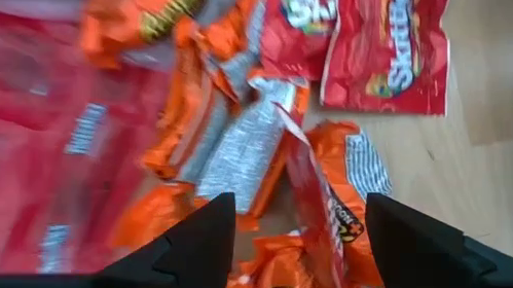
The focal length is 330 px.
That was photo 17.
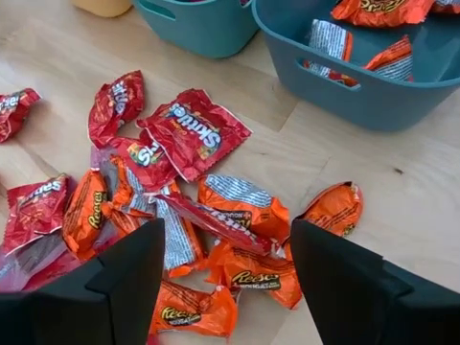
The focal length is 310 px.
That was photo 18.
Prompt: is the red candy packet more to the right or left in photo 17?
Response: Right.

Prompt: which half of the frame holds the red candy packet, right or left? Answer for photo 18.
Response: Left.

